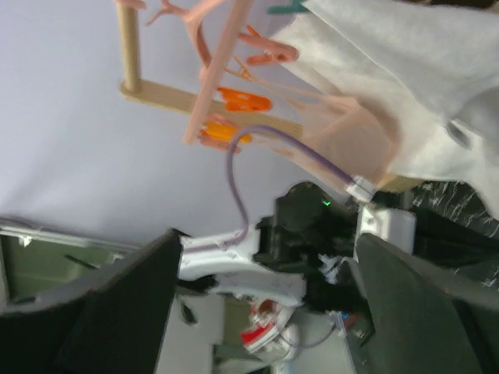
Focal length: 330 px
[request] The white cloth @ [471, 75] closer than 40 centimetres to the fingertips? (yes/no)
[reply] Yes
